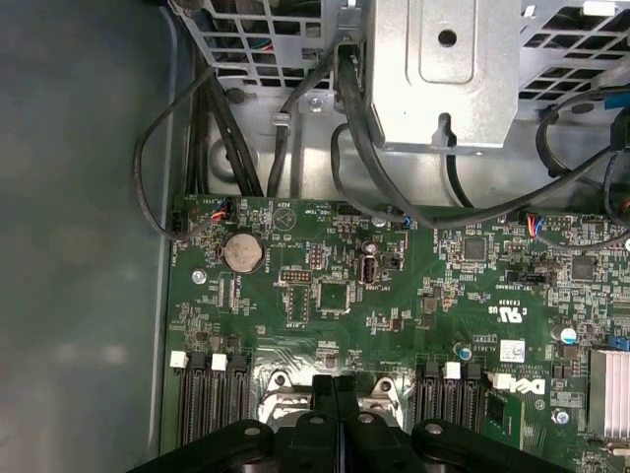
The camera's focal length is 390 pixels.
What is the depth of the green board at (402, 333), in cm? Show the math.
True span ≈ 23.2 cm
Opposite edges: (168, 323), (604, 343)
Span in the image = √((604 - 168)² + (343 - 323)²) = 436 px
Distance = focal length · true span / span in the image = 390 · 23.2 / 436 = 20.8 cm
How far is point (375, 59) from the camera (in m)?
0.128
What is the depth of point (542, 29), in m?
0.149
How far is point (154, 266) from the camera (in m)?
0.197
